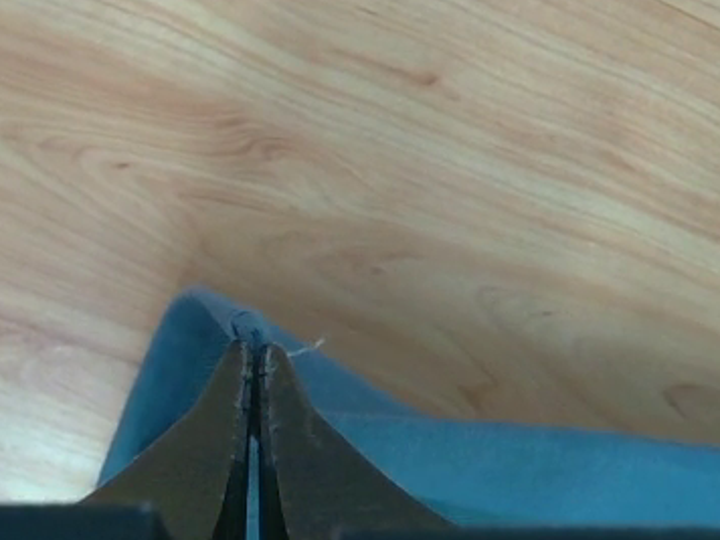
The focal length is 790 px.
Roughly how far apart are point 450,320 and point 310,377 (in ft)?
0.14

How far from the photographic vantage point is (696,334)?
0.24 meters

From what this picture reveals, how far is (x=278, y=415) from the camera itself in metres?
0.11

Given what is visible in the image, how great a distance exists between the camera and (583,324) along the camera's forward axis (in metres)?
0.23

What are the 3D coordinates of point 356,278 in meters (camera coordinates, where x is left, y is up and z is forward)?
(0.001, -0.002, 0.216)

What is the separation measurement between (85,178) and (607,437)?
0.517 ft

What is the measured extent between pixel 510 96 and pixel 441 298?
0.194 feet

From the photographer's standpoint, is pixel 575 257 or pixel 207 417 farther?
pixel 575 257

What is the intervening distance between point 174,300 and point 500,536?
0.18 metres

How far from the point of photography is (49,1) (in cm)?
19.6

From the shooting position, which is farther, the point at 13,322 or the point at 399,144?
the point at 399,144

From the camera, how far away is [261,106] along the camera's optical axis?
0.687 ft

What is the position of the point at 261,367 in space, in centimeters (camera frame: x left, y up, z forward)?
(1.7, -1.7, 13.5)

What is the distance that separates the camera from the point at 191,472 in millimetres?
87

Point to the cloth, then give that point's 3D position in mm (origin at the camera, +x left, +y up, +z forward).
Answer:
[571,484], at (-56, -57, 218)

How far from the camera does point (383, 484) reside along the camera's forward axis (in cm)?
8.7

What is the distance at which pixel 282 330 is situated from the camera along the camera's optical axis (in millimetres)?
208

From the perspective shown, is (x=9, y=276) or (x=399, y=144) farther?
(x=399, y=144)
